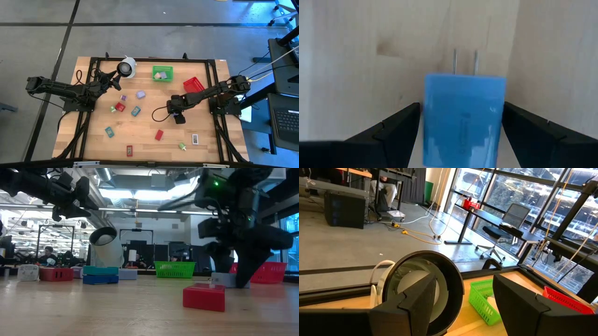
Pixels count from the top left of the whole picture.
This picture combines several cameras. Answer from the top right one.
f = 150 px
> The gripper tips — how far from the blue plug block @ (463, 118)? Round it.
Approx. 0.02 meters
